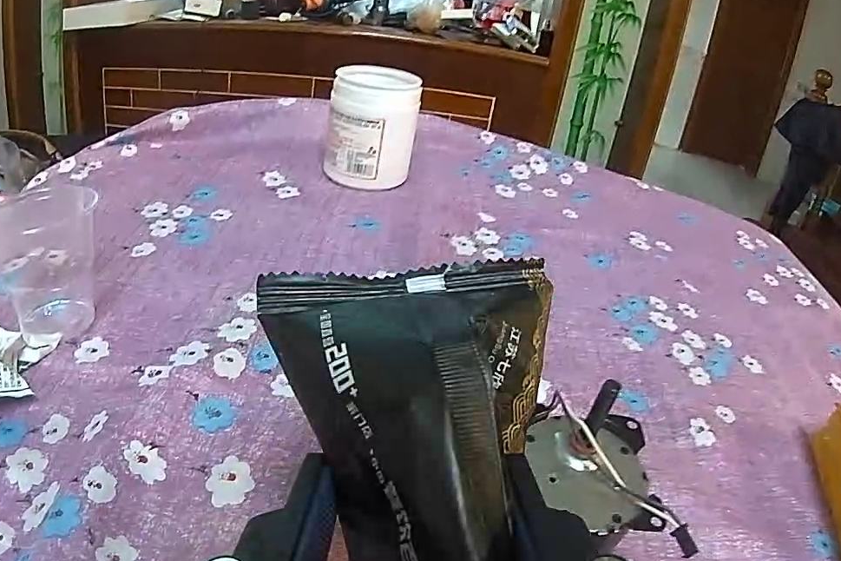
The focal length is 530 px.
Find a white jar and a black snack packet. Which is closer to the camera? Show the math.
White jar: at (376, 102), depth ≈ 44.8 cm
Black snack packet: at (390, 365), depth ≈ 10.2 cm
Compare the depths: 10.2 < 44.8
Closer to the camera: black snack packet
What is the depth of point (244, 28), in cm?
99.4
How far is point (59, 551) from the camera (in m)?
0.16
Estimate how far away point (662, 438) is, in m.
0.28
